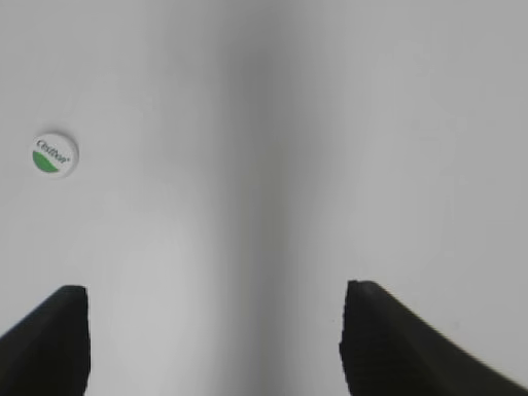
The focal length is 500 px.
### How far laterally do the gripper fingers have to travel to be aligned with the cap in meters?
left 0.110

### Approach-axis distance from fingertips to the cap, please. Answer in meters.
0.238

